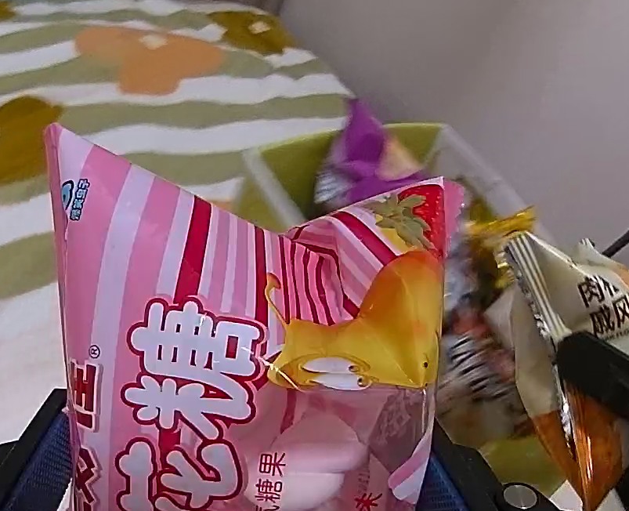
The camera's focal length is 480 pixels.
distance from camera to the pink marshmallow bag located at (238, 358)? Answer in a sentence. The pink marshmallow bag located at (238, 358) lies at roughly 8.1 cm from the camera.
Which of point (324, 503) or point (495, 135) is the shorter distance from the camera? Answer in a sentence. Looking at point (324, 503) and point (495, 135), the camera sits closer to point (324, 503).
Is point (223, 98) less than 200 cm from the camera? yes
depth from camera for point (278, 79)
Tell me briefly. Looking through the camera, point (278, 79) is about 105.7 cm away.
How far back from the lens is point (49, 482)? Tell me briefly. Measured from the camera, point (49, 482) is 7.8 cm away.
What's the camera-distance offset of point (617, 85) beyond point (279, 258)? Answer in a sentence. How much farther point (617, 85) is than point (279, 258) from the camera: 67.0 cm.
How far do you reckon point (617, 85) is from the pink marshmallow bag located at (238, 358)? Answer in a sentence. A string stretched from point (617, 85) to the pink marshmallow bag located at (238, 358) would measure 98.1 cm.
